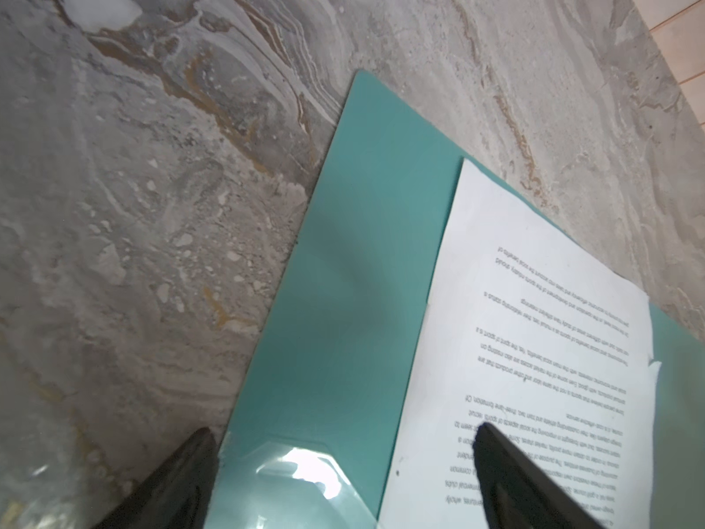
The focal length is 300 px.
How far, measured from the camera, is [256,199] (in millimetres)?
109

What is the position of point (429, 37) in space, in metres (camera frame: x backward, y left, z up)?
(-0.157, -0.039, 0.109)

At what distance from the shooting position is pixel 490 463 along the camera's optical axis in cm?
8.3

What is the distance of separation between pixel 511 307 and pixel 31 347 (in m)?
0.20

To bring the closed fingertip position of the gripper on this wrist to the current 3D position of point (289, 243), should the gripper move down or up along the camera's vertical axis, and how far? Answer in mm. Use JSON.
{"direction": "up", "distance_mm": 61}

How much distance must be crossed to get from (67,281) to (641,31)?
448mm

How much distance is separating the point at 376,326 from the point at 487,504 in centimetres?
6.6

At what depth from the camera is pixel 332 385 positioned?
0.383ft

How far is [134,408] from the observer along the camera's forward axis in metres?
0.09

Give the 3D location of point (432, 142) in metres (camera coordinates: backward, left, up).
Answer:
(-0.152, -0.040, 0.057)

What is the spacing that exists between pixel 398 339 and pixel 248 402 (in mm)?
66

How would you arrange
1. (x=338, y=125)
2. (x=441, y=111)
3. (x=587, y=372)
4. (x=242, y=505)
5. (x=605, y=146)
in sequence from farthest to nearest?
(x=605, y=146), (x=587, y=372), (x=441, y=111), (x=338, y=125), (x=242, y=505)

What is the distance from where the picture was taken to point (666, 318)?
0.27 metres

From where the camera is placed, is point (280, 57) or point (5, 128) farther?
point (280, 57)

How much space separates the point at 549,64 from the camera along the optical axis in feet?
0.69

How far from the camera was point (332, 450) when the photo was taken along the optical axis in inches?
4.51

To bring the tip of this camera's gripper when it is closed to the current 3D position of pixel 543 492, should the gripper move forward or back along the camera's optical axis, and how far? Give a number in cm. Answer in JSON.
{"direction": "back", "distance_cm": 2.7}

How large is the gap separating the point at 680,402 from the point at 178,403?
0.40m

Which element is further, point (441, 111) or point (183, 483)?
point (441, 111)

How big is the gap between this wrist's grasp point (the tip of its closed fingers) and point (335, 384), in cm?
2.7

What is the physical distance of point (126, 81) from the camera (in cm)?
9.3

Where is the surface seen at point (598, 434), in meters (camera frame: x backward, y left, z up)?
(-0.203, -0.167, -0.108)

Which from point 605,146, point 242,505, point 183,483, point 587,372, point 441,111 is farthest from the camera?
point 605,146

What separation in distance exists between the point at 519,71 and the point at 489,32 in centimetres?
3.0

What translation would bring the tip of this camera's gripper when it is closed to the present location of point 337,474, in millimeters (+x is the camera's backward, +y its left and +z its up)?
(-22, 3, -24)

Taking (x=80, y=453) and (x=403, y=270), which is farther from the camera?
(x=403, y=270)

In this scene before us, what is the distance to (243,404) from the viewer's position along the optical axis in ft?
0.33
